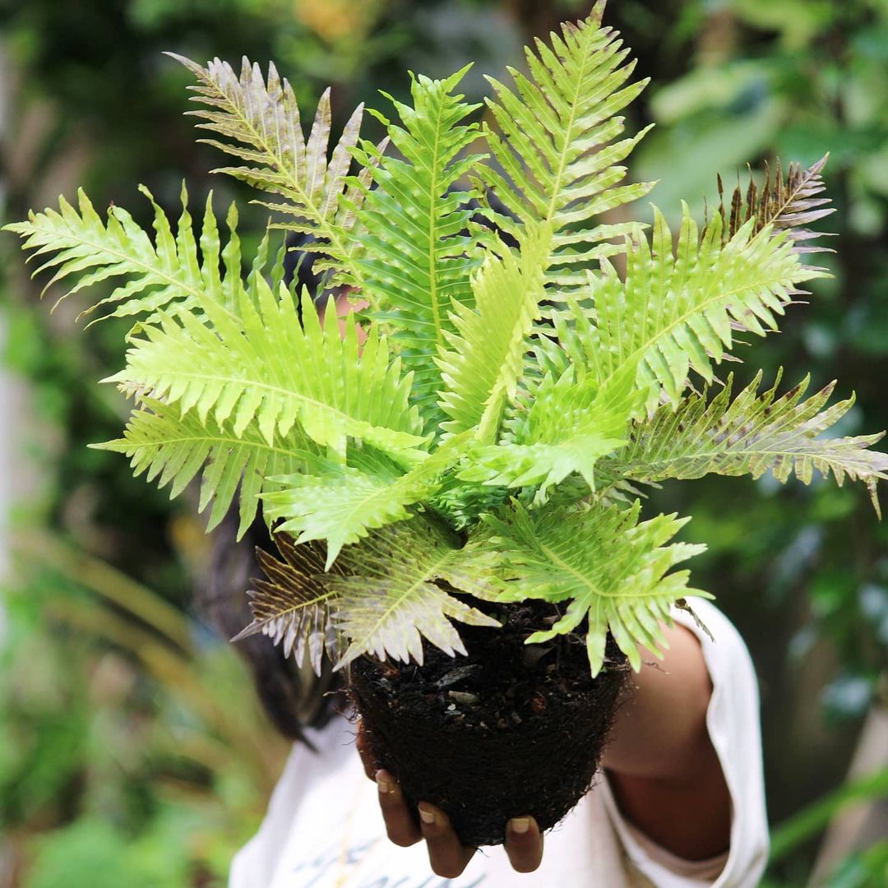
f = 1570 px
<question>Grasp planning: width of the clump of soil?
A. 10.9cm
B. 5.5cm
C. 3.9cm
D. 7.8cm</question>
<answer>A.</answer>
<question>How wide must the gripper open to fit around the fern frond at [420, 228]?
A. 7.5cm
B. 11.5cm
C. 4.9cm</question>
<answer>C.</answer>
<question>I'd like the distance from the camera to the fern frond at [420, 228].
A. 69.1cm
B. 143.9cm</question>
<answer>A.</answer>
